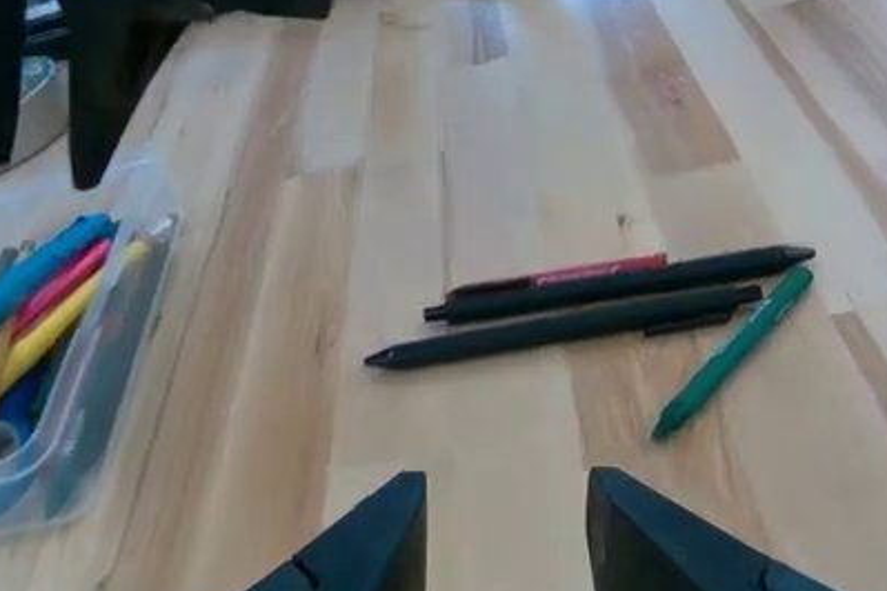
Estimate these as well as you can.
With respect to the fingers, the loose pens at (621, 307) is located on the right.
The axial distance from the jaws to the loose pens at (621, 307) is 6.2 inches.
